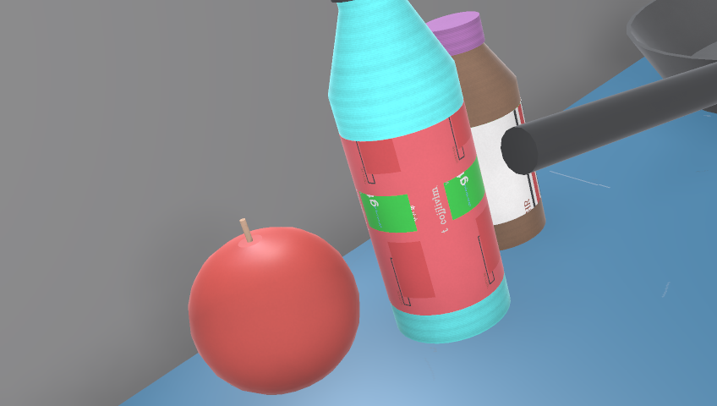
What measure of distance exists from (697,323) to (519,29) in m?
0.27

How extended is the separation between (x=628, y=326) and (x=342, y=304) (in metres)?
0.12

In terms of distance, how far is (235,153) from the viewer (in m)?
0.42

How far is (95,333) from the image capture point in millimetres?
383

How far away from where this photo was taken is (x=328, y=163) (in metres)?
0.46

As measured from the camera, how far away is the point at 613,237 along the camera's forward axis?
0.41 metres

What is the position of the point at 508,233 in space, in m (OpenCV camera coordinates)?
(0.076, 0.015, 0.425)

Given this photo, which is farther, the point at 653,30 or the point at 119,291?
the point at 653,30

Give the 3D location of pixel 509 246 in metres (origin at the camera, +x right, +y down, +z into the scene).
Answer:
(0.077, 0.022, 0.428)

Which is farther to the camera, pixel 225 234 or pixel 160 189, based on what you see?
pixel 225 234

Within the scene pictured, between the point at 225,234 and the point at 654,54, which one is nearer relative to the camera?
the point at 225,234

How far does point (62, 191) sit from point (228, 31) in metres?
0.11

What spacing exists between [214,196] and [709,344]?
0.23 meters

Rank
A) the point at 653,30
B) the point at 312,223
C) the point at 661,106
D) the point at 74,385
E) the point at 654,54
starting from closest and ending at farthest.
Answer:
the point at 74,385 < the point at 661,106 < the point at 312,223 < the point at 654,54 < the point at 653,30

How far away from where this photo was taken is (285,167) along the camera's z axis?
438 millimetres

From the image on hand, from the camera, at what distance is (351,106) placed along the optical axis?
1.084 ft

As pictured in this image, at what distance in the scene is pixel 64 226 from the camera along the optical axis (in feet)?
1.20

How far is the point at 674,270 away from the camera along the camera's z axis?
1.214 ft

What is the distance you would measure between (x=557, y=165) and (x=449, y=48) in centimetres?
14.0

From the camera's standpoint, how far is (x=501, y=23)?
20.94 inches

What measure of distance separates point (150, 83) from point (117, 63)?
0.058 ft

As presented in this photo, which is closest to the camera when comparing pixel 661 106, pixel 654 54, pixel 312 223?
pixel 661 106

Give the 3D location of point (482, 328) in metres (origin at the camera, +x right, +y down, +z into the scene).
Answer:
(0.054, 0.055, 0.367)
